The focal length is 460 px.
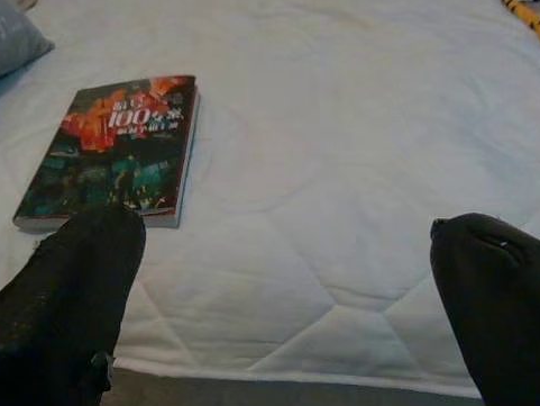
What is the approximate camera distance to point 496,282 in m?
0.078

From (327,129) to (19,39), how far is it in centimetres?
42.1

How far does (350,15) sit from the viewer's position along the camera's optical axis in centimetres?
66.7

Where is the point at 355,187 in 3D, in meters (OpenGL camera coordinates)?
(0.076, 0.014, -0.412)

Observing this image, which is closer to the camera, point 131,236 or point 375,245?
point 131,236

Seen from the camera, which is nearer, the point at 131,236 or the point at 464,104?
the point at 131,236

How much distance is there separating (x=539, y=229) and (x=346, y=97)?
23.4 cm

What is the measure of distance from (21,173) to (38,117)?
0.100m

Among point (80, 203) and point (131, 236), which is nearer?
point (131, 236)

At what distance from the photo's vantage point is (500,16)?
0.624 m

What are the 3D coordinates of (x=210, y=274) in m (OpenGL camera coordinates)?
(-0.048, -0.058, -0.371)

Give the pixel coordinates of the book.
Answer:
[115,150]

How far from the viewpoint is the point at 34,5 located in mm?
800

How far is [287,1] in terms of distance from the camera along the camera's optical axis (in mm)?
721

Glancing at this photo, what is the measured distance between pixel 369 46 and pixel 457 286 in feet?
1.818

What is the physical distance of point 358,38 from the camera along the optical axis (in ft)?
1.998

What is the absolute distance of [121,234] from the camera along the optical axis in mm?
88

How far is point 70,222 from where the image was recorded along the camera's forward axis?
86 mm
